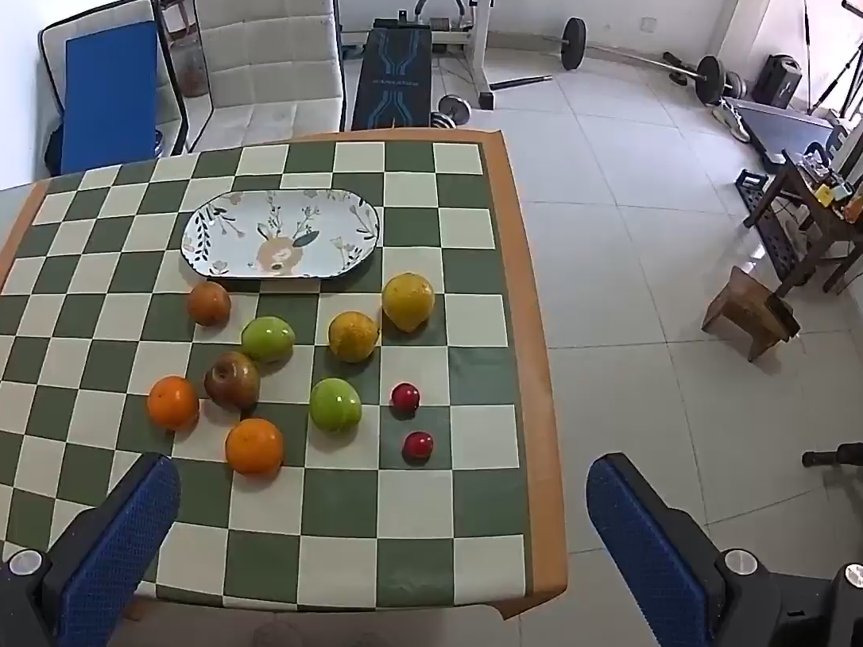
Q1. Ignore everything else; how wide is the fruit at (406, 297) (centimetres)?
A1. 6.4

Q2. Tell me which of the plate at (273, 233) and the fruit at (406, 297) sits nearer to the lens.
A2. fruit

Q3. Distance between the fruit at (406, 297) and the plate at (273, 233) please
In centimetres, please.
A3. 23.6

